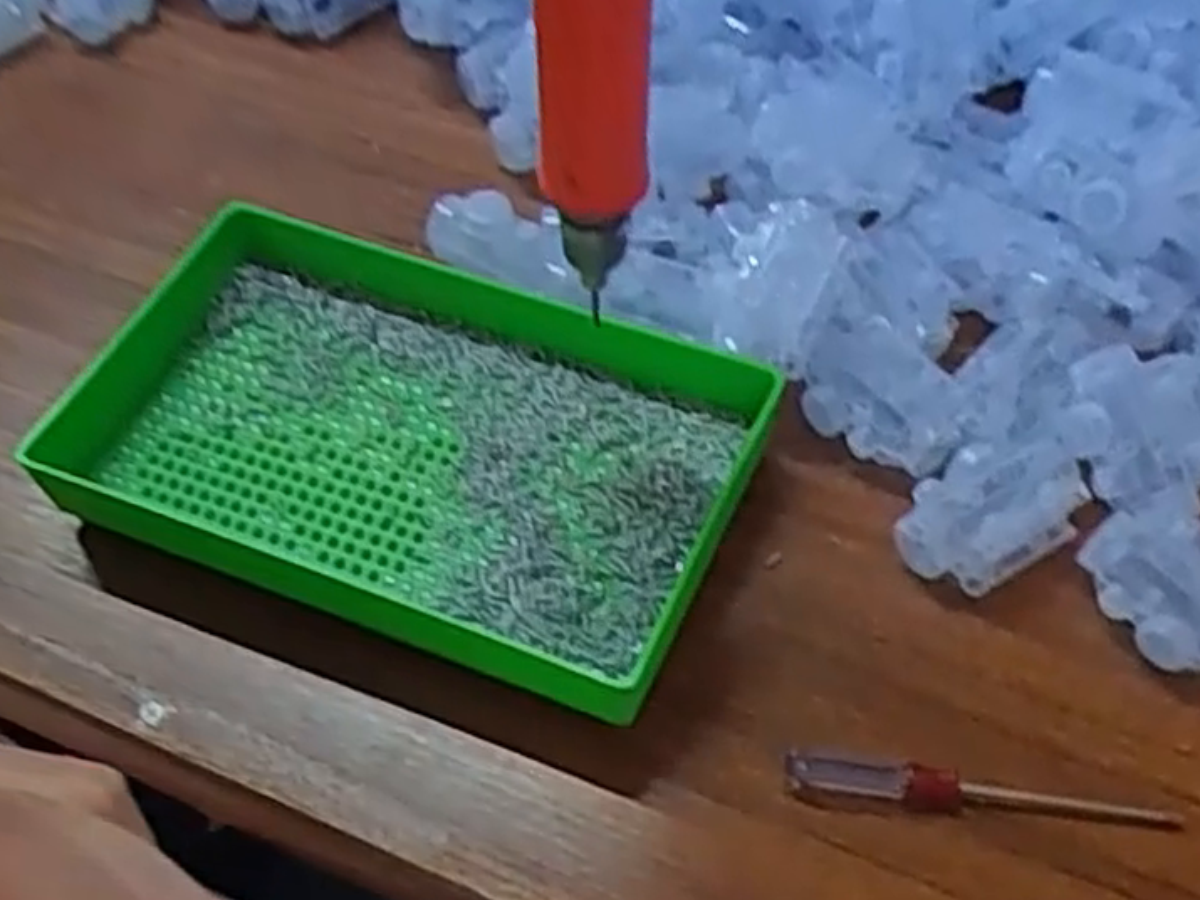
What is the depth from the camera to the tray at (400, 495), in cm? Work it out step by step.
Edges: (121, 329), (713, 554)
Physical span across the view ~ 24.4 cm
Span in pixels = sqrt((713 - 121)**2 + (554 - 329)**2) = 633 px
Focal length ~ 1250 px
Distance from the camera = focal length * physical span / span in pixels = 1250 * 24.4 / 633 = 48.2 cm
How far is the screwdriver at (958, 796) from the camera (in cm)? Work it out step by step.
Edges: (784, 773), (1182, 821)
Physical span across the view ~ 13.2 cm
Span in pixels = sqrt((1182 - 784)**2 + (821 - 773)**2) = 401 px
Distance from the camera = focal length * physical span / span in pixels = 1250 * 13.2 / 401 = 41.1 cm
